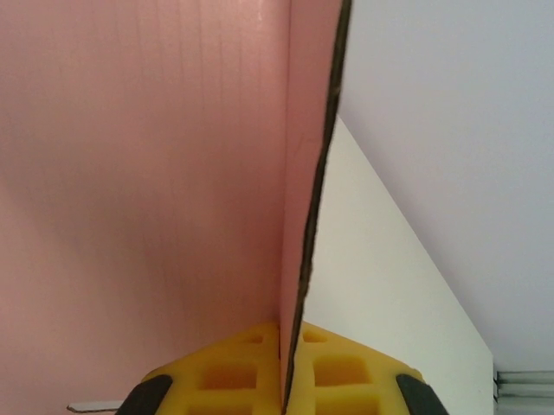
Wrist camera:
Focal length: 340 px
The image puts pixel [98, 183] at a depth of 6.8 cm.
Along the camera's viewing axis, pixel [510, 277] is 46.0 cm out.
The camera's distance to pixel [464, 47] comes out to 35.1 cm.
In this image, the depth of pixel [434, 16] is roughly 34.9 cm.
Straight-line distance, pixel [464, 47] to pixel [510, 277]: 31.2 cm.
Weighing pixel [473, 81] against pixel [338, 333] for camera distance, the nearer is pixel [338, 333].
